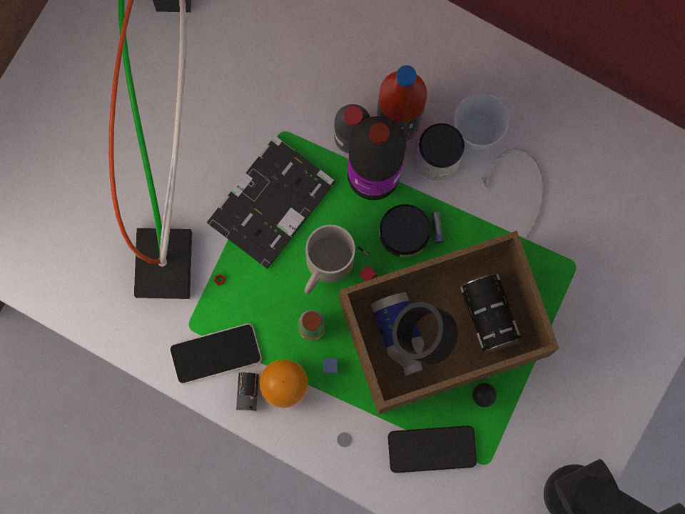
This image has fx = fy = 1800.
Q1. 130 centimeters: is the spot at pixel x=468, y=305 farther than that from the camera?
A1. Yep.

Q2. Tell me the distance from the camera to the battery at x=437, y=227. No need to be exact.
A2. 299 centimeters.

Q3. Need depth of the phone at x=215, y=353 from the camera. No need to be exact.
A3. 296 centimeters.

Q4. Can you tell how far the cup at x=481, y=120 is from the camera? No need to be exact.
A4. 303 centimeters.

Q5. how far is it the spot at pixel x=468, y=305 to the battery at x=437, y=227
No need to be exact.
A5. 15 centimeters.

Q6. Find the depth of the can at x=490, y=313. No need to be exact.
A6. 291 centimeters.

Q7. Is the spot at pixel x=611, y=192 nearer than 200 centimeters to the camera or not?
A7. Nope.

